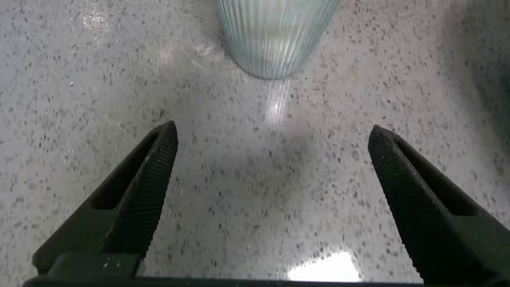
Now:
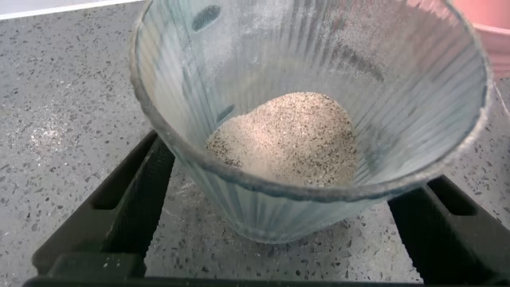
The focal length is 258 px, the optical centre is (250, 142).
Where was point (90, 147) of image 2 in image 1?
[131, 27]
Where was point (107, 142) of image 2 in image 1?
[143, 22]
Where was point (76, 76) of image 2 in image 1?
out of view
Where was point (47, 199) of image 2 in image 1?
[112, 65]
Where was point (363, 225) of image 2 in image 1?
[336, 65]
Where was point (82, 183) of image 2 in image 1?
[134, 53]
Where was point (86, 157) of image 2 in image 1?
[131, 34]
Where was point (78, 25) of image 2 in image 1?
out of view
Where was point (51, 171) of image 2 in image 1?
[108, 46]
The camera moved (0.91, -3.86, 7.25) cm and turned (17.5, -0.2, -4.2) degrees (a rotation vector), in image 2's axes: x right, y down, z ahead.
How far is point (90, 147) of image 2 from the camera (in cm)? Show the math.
In image 1: (131, 27)
Lens distortion: small
With the camera's turn undone = (131, 27) rotated by (-17.5, 0.2, 4.2) degrees = (147, 105)
Disparity in x = 147 - 90 = 57 px
Pixels from centre = 147 - 250 = -103 px
Depth = (focal length × move right - pixels from centre × move ahead) / disparity = (258 × 0.91 - (-103) × 7.25) / 57 = (234.78 - (-746.75)) / 57 = 981.53 / 57 = 17.2 cm
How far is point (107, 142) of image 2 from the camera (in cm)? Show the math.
In image 1: (143, 22)
Lens distortion: small
With the camera's turn undone = (143, 22) rotated by (-17.5, 0.2, 4.2) degrees = (159, 102)
Disparity in x = 159 - 107 = 52 px
Pixels from centre = 159 - 250 = -91 px
Depth = (focal length × move right - pixels from centre × move ahead) / disparity = (258 × 0.91 - (-91) × 7.25) / 52 = (234.78 - (-659.75)) / 52 = 894.53 / 52 = 17.2 cm
